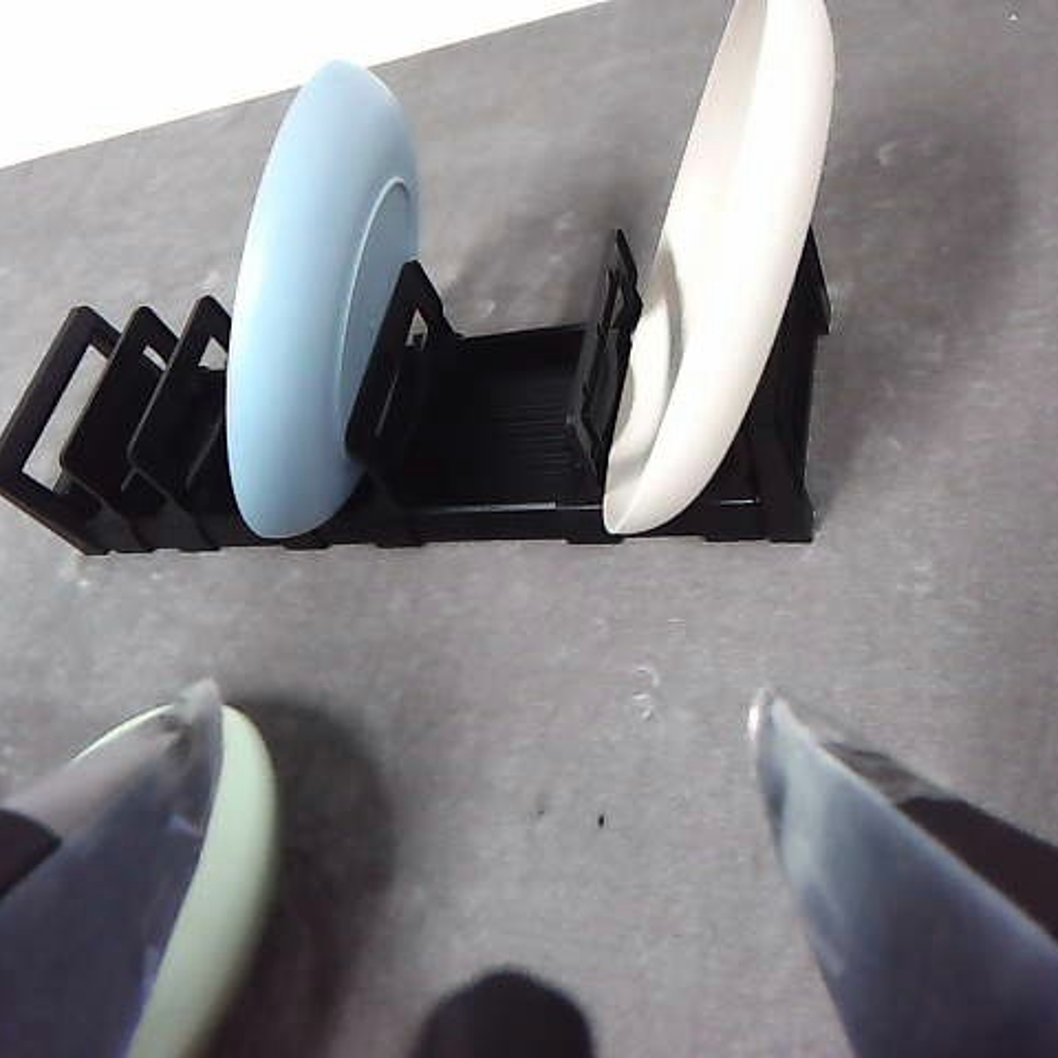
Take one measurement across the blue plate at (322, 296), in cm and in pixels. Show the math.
Physical size: about 18.2 cm
Opposite edges: (258, 536), (373, 76)
Size in pixels = sqrt((373 - 258)^2 + (536 - 76)^2) = 474 px
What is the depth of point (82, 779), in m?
0.10
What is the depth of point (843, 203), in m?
0.47
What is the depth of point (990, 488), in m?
0.36
